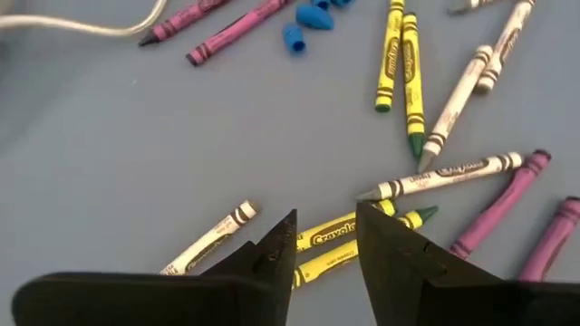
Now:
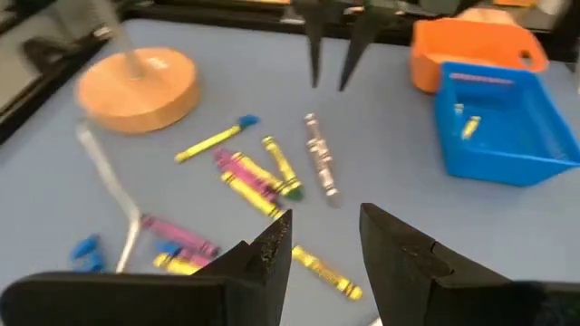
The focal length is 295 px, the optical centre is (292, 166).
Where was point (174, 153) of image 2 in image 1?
out of view
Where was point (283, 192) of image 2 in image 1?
out of view
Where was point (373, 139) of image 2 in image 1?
out of view
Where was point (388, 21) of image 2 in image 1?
out of view
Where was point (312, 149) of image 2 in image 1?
out of view
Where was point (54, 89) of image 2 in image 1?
out of view
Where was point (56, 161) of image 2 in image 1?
out of view
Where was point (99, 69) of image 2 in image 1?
out of view
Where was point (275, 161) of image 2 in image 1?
out of view
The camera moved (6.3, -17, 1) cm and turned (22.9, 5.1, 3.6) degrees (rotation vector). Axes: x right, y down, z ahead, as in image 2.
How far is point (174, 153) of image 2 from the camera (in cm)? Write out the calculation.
Same point in image 1: out of view, so can't triangulate
Estimated depth: about 33.3 cm
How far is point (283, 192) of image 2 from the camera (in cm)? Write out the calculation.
Same point in image 1: out of view, so can't triangulate
Estimated depth: about 29.9 cm
